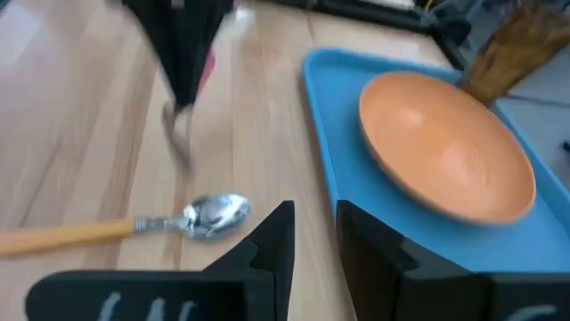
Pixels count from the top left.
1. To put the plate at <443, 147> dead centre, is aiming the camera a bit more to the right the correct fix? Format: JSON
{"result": "yes"}
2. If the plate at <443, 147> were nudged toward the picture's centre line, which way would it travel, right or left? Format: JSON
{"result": "left"}
